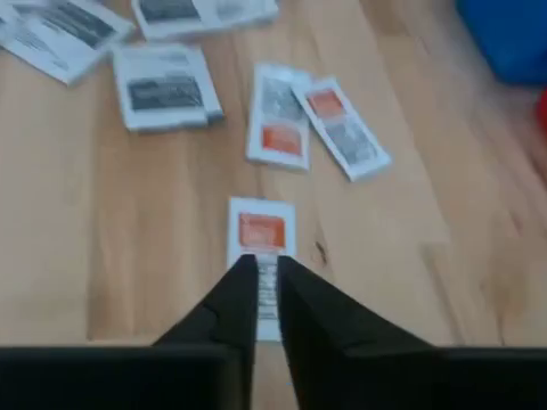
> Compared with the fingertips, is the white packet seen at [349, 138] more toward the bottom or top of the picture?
top
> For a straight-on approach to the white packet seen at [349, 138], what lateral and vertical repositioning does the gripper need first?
54 mm to the right, 19 mm up
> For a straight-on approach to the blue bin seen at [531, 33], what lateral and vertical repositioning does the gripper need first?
171 mm to the right, 76 mm up
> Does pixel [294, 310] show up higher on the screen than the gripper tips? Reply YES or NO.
NO
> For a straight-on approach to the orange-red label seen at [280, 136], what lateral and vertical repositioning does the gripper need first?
15 mm to the right, 22 mm up
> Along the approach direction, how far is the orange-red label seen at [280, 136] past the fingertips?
~101 mm
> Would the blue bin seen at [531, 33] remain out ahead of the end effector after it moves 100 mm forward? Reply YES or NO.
YES
